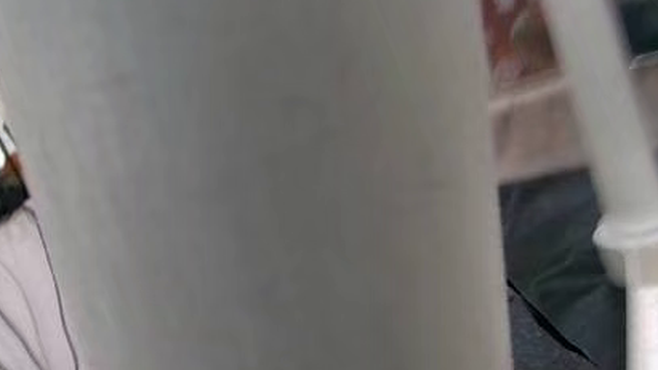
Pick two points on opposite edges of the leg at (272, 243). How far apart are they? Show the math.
Real size ≈ 4.1 cm
Endpoints: (52, 263), (499, 224)
Size in pixels = √((499 − 52)² + (263 − 224)²) = 449 px
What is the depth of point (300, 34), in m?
0.047
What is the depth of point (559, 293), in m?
0.466
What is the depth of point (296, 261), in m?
0.052
